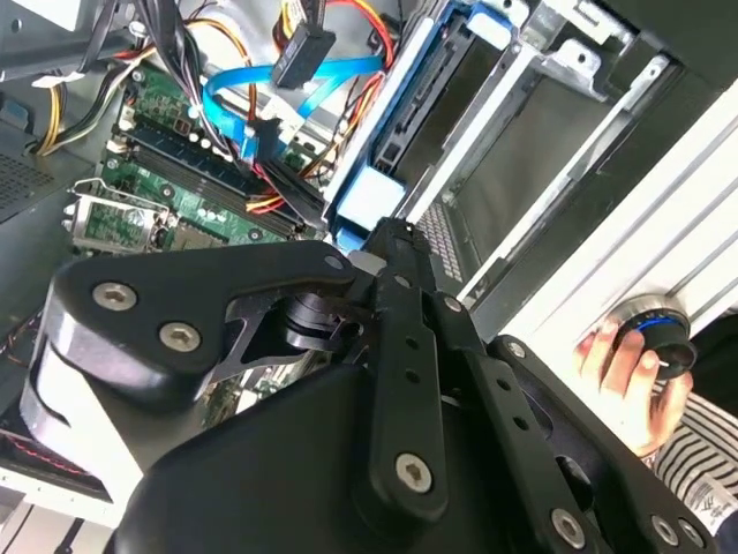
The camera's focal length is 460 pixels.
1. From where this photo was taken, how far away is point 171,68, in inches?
9.7
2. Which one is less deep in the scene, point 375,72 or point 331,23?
point 375,72
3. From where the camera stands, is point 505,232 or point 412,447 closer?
point 412,447
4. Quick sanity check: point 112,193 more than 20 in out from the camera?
No.
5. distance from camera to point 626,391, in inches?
15.5
